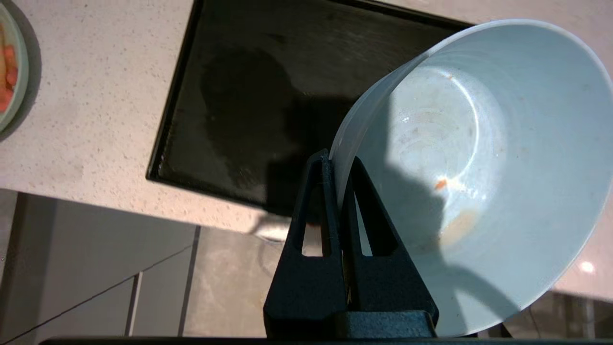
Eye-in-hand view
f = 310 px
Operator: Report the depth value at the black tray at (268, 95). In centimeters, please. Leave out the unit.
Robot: 34.6
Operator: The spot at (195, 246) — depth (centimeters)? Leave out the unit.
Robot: 120.8
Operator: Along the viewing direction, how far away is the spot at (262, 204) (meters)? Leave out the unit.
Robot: 0.343
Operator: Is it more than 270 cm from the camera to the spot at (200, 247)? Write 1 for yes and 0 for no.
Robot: 0
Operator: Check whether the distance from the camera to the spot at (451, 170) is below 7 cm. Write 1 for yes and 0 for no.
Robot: 0
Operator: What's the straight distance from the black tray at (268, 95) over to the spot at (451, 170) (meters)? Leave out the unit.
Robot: 0.234
